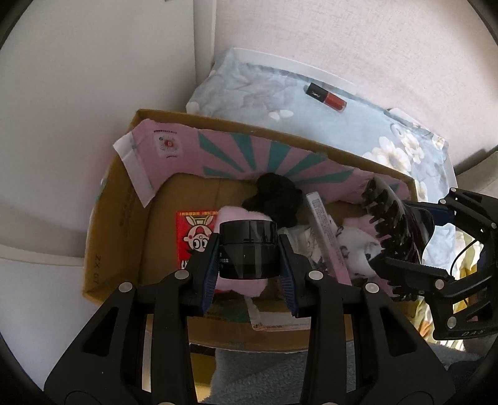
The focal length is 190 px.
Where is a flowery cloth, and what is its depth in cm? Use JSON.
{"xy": [249, 84], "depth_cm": 32.4}
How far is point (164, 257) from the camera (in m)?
0.223
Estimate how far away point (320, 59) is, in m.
0.252
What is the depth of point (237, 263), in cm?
10.0
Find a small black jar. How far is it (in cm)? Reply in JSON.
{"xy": [247, 249], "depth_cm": 10.1}
